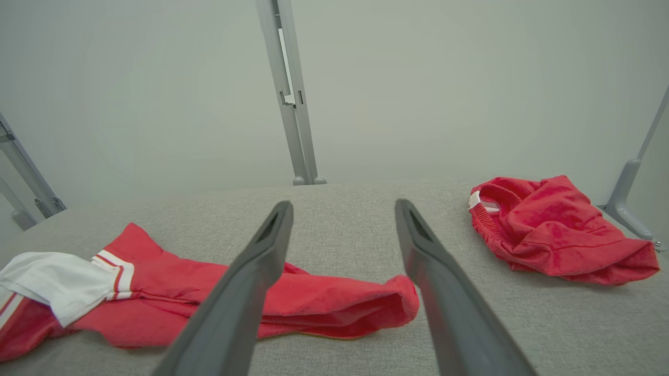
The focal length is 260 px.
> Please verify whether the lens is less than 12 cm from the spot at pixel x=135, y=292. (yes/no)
No.
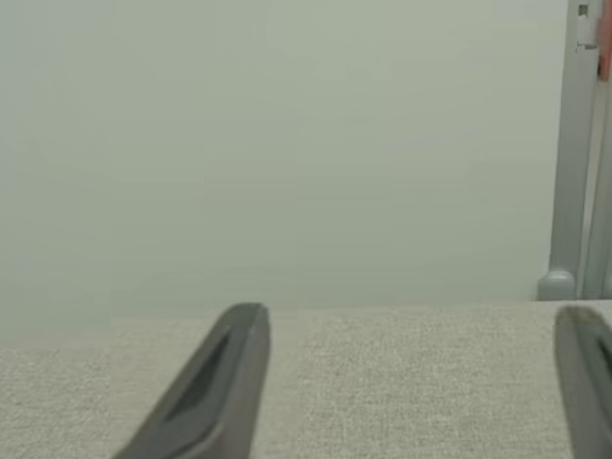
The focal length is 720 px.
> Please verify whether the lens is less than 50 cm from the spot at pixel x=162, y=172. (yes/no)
No.
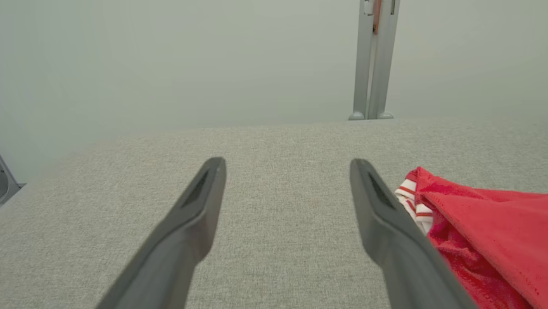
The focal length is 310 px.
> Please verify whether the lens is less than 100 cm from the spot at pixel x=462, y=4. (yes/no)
Yes.
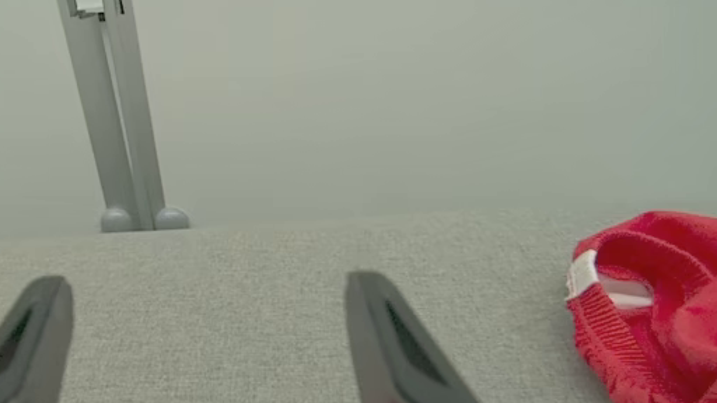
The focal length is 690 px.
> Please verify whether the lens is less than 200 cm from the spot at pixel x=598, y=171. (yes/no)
Yes.
